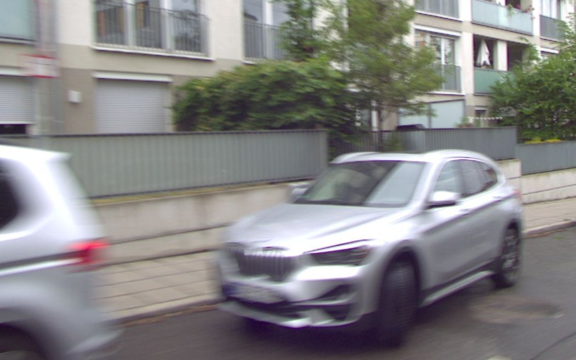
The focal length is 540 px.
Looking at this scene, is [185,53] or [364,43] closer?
[364,43]

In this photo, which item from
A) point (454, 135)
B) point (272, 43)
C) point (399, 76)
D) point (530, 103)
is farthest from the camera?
point (530, 103)

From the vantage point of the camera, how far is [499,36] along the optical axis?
23174 millimetres

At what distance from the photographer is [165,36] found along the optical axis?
12.9m

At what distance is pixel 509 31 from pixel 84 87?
739 inches

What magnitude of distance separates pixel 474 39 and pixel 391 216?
19049 mm

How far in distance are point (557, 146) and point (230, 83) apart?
11.6 m

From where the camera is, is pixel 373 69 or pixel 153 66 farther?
pixel 153 66

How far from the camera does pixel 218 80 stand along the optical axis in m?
11.2

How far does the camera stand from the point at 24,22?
10732 millimetres

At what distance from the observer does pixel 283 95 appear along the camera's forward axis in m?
9.82

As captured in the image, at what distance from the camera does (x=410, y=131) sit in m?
12.9

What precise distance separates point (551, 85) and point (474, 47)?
126 inches

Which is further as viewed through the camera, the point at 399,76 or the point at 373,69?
the point at 399,76

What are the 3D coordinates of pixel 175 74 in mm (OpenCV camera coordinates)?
(-2674, -2418, 12803)

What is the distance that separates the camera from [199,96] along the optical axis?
11.8 metres

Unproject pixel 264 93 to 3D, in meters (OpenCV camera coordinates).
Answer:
(-0.43, -1.57, 10.18)

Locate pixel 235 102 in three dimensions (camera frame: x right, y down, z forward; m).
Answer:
(-1.05, -1.52, 10.91)

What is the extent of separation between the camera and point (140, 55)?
12175mm

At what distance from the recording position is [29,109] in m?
11.1

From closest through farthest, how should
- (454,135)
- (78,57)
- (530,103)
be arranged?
1. (78,57)
2. (454,135)
3. (530,103)

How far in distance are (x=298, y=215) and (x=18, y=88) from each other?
845 cm

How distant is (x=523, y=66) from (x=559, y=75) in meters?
5.89
